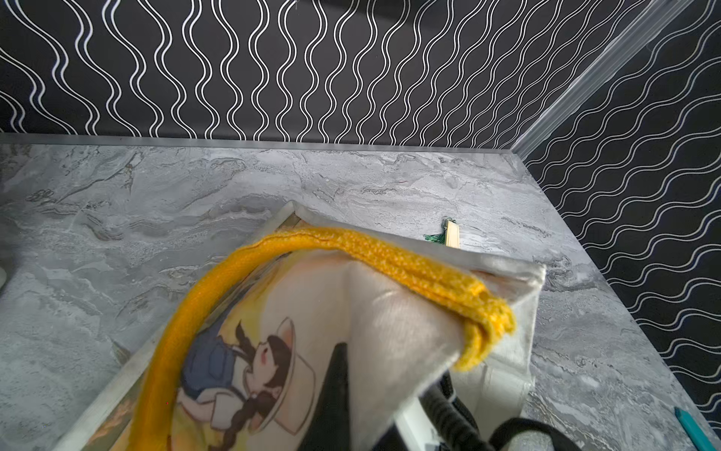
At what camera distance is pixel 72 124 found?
382 millimetres

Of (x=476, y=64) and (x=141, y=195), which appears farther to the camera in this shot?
(x=476, y=64)

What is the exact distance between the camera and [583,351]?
16.57 inches

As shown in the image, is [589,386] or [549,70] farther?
[549,70]

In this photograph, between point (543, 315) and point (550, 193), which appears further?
point (550, 193)

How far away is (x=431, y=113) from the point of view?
21.74 inches

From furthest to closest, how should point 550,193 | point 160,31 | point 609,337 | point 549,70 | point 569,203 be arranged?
point 550,193 > point 569,203 > point 549,70 > point 609,337 > point 160,31

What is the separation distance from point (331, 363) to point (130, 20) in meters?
0.44

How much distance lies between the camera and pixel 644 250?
19.95 inches

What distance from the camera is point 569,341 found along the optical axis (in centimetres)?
42.2

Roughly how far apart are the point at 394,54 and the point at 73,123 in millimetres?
513

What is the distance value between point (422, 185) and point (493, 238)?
0.17 metres

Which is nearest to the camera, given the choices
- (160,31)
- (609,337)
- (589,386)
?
(160,31)

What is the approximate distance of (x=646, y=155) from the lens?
19.71 inches

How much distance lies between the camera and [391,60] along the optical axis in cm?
43.5

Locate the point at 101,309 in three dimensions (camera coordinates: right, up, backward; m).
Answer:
(-0.280, -0.100, -0.277)

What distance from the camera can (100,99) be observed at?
0.37 meters

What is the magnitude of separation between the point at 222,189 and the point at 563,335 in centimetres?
60.6

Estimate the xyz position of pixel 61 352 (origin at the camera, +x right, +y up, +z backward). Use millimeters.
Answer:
(-294, -131, -251)

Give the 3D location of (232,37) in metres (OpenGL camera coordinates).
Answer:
(-0.170, 0.229, -0.349)

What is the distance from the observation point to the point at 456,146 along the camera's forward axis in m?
0.66

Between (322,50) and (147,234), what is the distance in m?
0.35

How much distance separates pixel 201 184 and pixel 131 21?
20.0cm
